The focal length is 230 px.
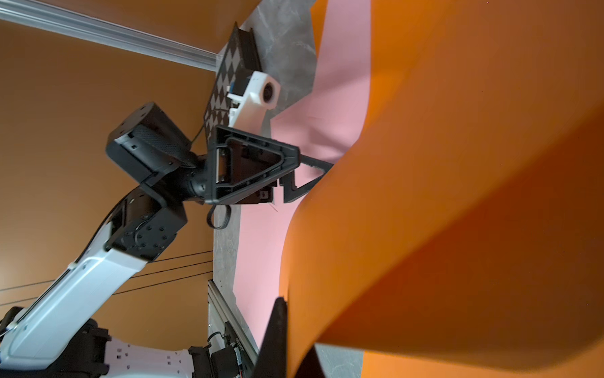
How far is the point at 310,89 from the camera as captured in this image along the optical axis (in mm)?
336

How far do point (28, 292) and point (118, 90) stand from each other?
54.7 cm

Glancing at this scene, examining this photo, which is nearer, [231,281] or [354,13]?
[354,13]

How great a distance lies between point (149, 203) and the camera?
259 mm

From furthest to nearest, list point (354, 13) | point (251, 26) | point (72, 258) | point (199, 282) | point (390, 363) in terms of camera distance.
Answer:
1. point (199, 282)
2. point (72, 258)
3. point (251, 26)
4. point (354, 13)
5. point (390, 363)

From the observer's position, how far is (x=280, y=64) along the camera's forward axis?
39.7cm

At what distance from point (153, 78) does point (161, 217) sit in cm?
60.4

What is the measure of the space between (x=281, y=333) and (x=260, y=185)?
128 millimetres

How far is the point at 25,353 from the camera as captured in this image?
0.255 meters

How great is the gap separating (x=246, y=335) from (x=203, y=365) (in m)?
0.106

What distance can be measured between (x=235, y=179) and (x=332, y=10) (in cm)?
25.3

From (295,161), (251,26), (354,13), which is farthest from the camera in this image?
(251,26)

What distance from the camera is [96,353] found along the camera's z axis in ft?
1.121

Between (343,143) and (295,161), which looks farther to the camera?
(343,143)

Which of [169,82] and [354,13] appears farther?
[169,82]

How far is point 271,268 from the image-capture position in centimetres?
44.4

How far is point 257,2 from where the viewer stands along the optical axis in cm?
48.5

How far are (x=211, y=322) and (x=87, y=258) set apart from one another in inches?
26.13

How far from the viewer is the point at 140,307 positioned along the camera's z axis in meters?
0.705

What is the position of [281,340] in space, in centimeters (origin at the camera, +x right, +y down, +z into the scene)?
(-0.7, 4.3, 7.2)

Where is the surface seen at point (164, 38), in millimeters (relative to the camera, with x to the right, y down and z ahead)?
(-406, -412, 626)

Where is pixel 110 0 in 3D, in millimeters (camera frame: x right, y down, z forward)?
(-437, -398, 471)

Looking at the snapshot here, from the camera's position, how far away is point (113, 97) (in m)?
0.603
